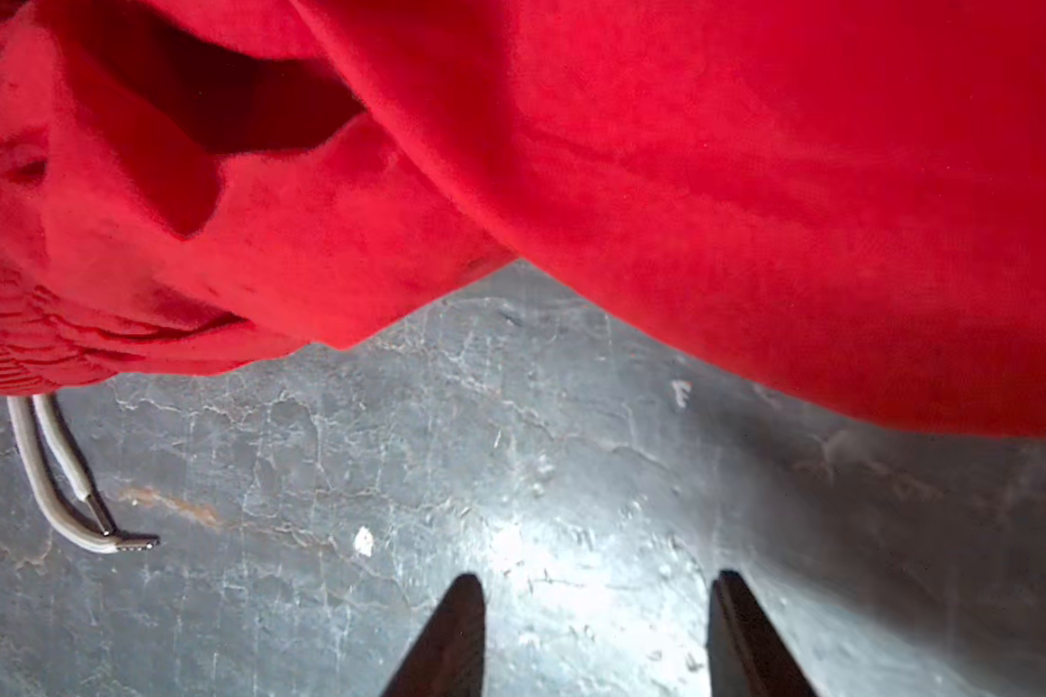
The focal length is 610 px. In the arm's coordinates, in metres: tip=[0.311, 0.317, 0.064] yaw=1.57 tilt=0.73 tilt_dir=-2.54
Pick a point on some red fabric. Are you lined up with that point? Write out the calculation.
Red fabric: at (942, 67)
Spot straight below the gripper: (676, 531)
Gap right in the image ≈ 0.055 m
Gap up in the image ≈ 0.082 m
Image right, in the arm's axes = (cos(yaw), sin(yaw)) = (cos(1.57), sin(1.57)) = (0.001, 1.000)
Image up, in the arm's axes = (-sin(yaw), cos(yaw)) = (-1.000, 0.001)
Move = gap right × image right + gap up × image up = 0.055 × (0.001, 1.000) + 0.082 × (-1.000, 0.001) = (-0.082, 0.055) m
New position = tip + move = (0.311, 0.317) + (-0.082, 0.055) = (0.229, 0.372) m
Length of the move = √((-0.082)² + 0.055²) = 0.099 m
Lined up (within 0.02 m)? 0.099 ≥ 0.02, so no
